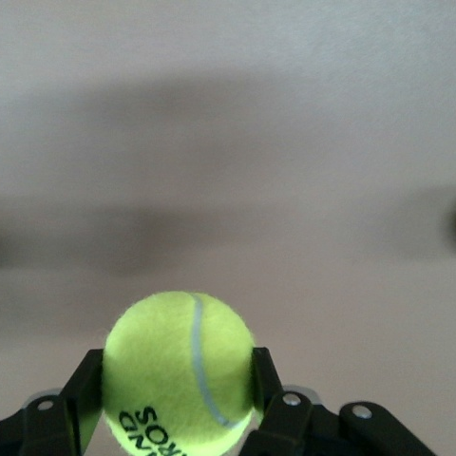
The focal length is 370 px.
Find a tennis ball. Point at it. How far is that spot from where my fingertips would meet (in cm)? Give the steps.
Where the fingertips would meet: at (178, 363), depth ~ 16.4 cm
Tennis ball: at (178, 391), depth ~ 12.3 cm
Ahead = object depth - fingertip depth = 12.3 - 16.4 = -4.1 cm
Right of the fingertips ~ 0.3 cm
Down from the fingertips ~ -0.5 cm
Straight-line distance = sqrt(ahead**2 + right**2 + down**2) = sqrt((-4.1)**2 + 0.3**2 + (-0.5)**2) = 4.1 cm
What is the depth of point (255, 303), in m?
0.36
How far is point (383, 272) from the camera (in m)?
0.33
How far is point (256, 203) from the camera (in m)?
0.32
